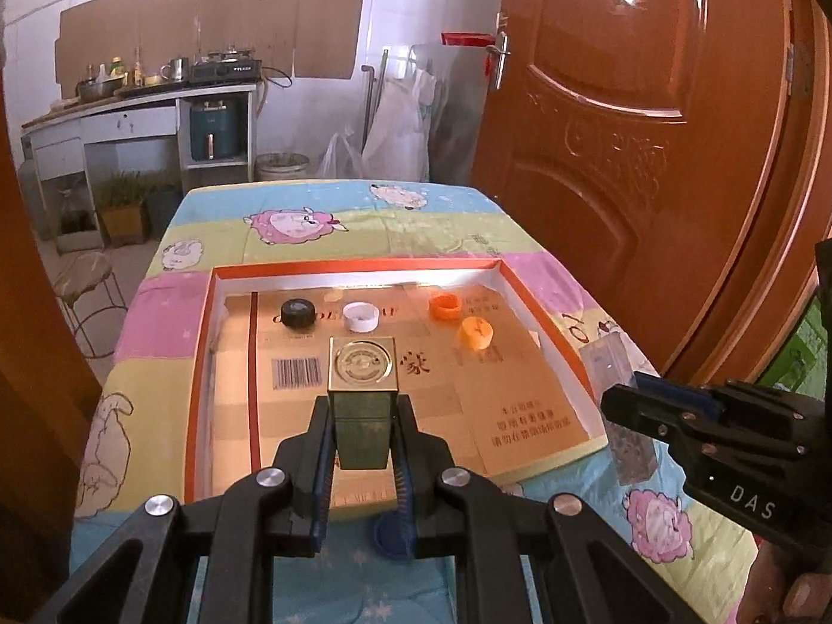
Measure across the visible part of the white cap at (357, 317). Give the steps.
Actual span ≈ 3.1 cm
Edges: (343, 317), (379, 317)
Span in the image = 379 - 343 = 36 px
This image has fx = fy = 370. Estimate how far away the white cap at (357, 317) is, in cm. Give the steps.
Distance = focal length × actual span / span in the image = 370 × 3.1 / 36 = 31.9 cm
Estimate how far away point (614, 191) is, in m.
0.585
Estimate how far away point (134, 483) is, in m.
0.182
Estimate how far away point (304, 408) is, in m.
0.247
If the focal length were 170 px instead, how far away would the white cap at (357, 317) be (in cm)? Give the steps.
Distance = focal length × actual span / span in the image = 170 × 3.1 / 36 = 14.6 cm
